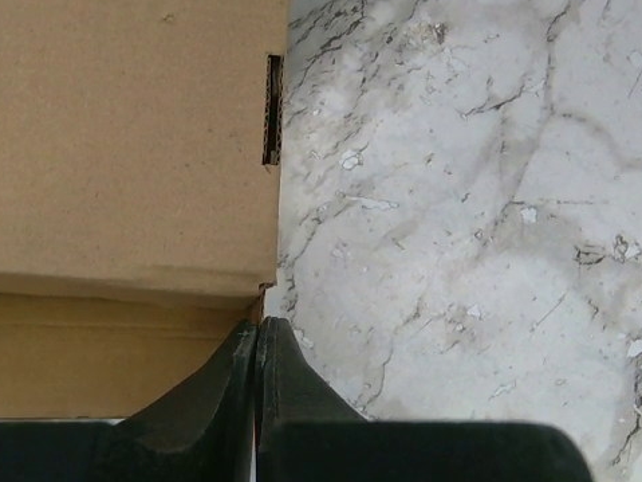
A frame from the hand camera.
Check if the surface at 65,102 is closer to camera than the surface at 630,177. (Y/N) Y
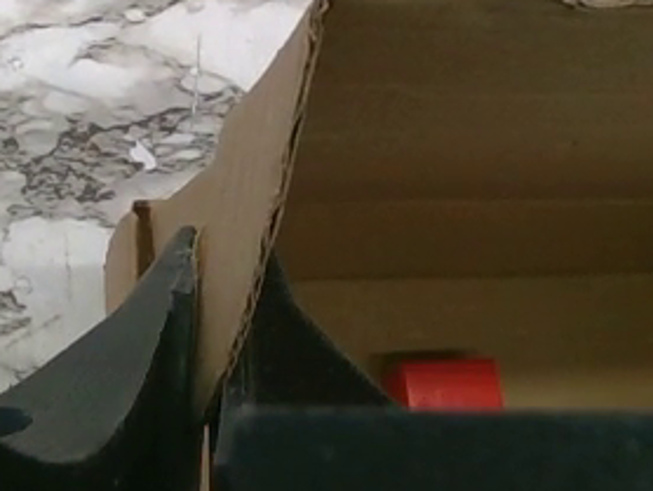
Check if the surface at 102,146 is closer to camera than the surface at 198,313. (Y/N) N
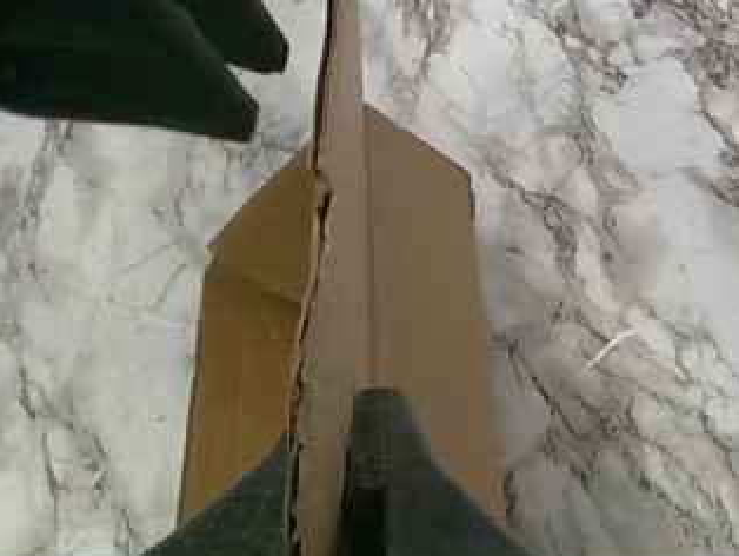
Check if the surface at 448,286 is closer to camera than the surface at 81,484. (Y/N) Y
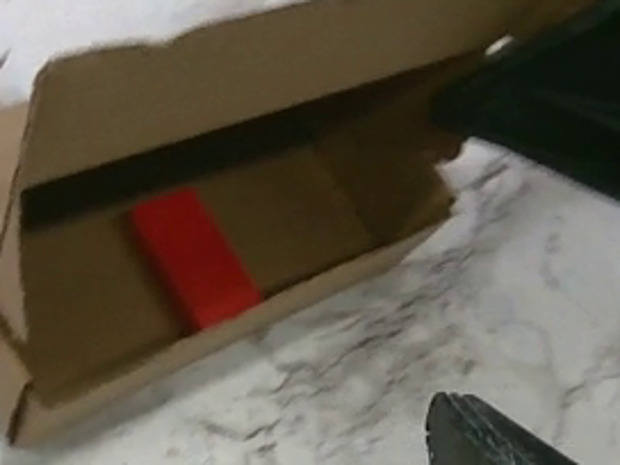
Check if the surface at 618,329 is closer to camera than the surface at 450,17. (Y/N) N
